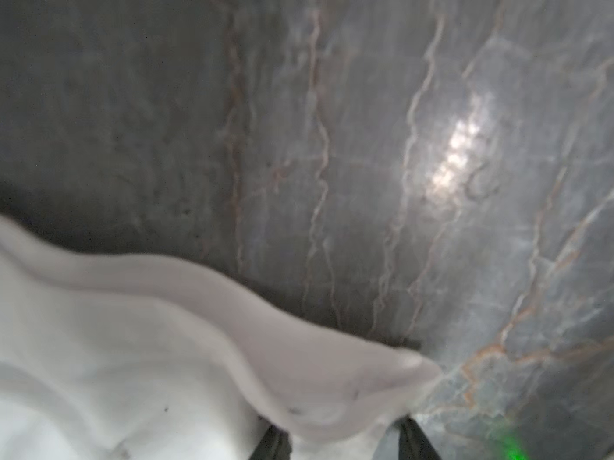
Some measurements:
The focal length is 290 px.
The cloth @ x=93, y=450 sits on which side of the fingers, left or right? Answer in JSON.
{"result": "left"}

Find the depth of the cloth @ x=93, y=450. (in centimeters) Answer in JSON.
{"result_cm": 9}

